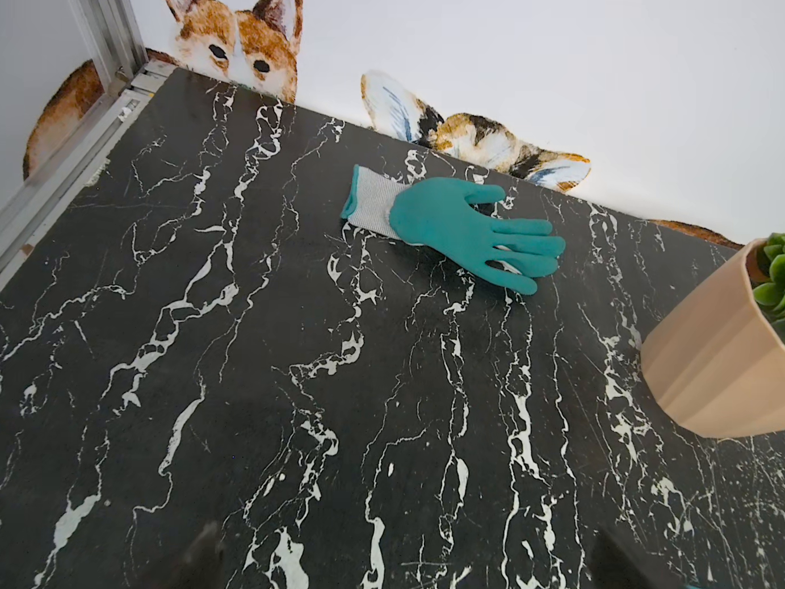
In the gripper's forward direction, the gap from the tips to the glove measures 0.31 meters.
In the gripper's forward direction, the gap from the tips to the pot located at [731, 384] measures 0.17 meters.
You point straight at the glove after moving 0.02 meters right and 0.02 meters up.
The left/right gap between the gripper fingers and the pot measures 0.24 meters right.
